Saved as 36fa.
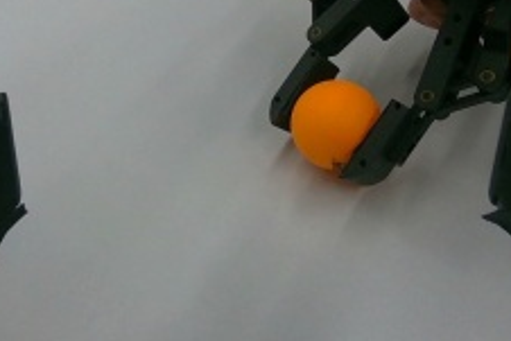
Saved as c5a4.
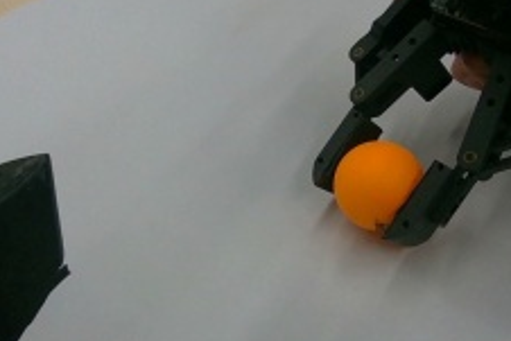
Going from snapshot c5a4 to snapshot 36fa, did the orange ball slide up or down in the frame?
up
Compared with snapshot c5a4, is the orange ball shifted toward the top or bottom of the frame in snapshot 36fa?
top
